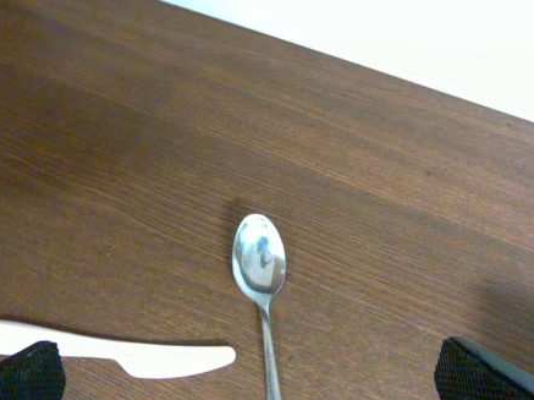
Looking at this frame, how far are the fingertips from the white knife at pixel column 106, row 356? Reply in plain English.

The straight-line distance between the gripper tips and the white knife at pixel column 106, row 356 is 0.216m.

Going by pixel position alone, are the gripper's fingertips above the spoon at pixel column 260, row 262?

No.

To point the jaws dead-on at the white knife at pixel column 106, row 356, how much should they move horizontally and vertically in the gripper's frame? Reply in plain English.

In the end effector's frame, pointing the fingers straight at the white knife at pixel column 106, row 356 calls for a shift of 0.102m left and 0.134m down.

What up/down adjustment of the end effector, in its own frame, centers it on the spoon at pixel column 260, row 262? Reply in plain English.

The gripper's vertical error to the spoon at pixel column 260, row 262, expressed in its own frame, is 0.085m down.

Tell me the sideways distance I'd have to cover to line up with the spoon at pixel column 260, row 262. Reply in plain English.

Relative to the jaws, the side-to-side position of the spoon at pixel column 260, row 262 is 0.006m right.

